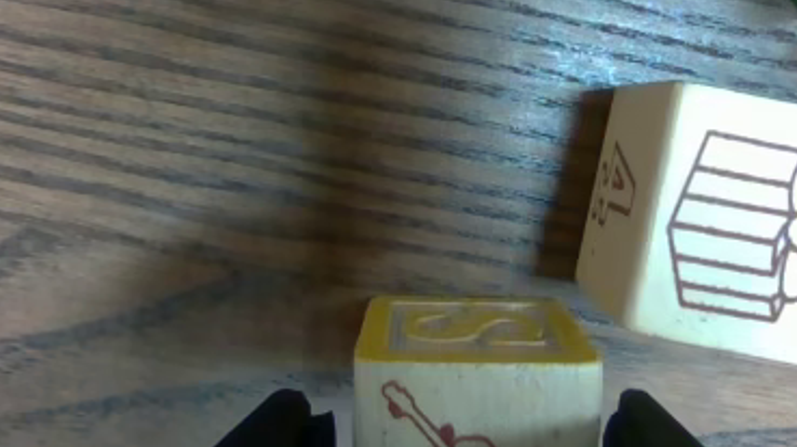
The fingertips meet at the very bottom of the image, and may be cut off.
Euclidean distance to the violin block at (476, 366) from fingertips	2 cm
